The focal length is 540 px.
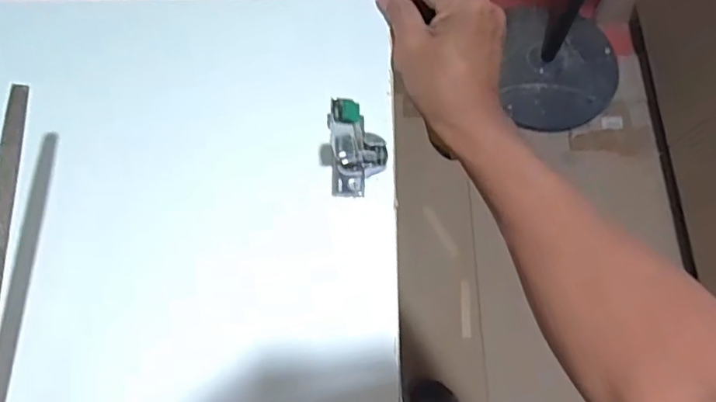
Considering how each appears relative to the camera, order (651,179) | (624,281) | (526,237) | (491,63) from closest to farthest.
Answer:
(624,281), (526,237), (491,63), (651,179)

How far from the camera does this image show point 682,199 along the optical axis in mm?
1248

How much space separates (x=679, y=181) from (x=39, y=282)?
52.07 inches

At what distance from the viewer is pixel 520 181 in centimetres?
33.3

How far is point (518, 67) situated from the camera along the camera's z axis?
4.532 ft

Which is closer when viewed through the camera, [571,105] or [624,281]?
[624,281]

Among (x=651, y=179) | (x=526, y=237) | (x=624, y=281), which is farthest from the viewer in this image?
(x=651, y=179)

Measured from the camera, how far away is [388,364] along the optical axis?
334mm

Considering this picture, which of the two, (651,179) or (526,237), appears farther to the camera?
(651,179)

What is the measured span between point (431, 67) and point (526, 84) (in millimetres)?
1092

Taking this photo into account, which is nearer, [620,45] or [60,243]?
[60,243]

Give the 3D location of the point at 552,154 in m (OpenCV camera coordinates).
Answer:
(0.487, -0.118, 1.342)

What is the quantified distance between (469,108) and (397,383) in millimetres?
185

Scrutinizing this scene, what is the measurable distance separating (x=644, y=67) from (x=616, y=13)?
0.539 feet

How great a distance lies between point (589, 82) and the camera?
4.454 feet

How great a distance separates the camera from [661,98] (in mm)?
1302

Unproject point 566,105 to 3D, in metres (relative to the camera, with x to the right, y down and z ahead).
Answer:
(0.522, -0.238, 1.344)

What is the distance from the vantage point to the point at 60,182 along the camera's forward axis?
1.239 ft

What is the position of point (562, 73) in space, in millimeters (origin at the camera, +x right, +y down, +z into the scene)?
(525, -328, 1376)

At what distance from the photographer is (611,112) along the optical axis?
52.70 inches

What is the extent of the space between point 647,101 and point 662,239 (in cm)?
34.1

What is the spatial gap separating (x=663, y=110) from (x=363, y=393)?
4.119 ft

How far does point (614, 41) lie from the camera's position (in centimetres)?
141.6
